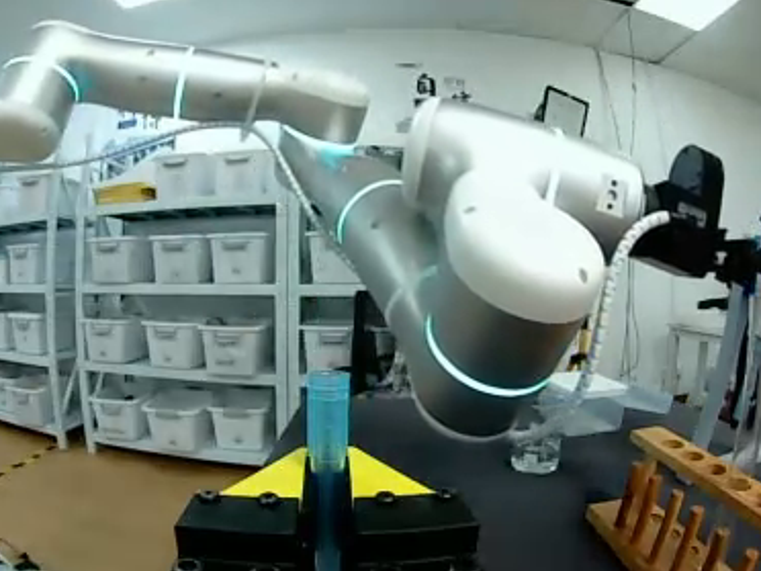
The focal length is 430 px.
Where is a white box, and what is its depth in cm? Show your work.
Position in the image: (242, 256)
Edge pixels: (211, 257), (271, 257)
Span in pixels = 271 - 211 = 60 px
Actual span ≈ 28.8 cm
Depth = focal length × actual span / span in pixels = 430 × 28.8 / 60 = 206.4 cm
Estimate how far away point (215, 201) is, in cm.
198.6
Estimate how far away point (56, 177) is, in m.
2.040
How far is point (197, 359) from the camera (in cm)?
198.7
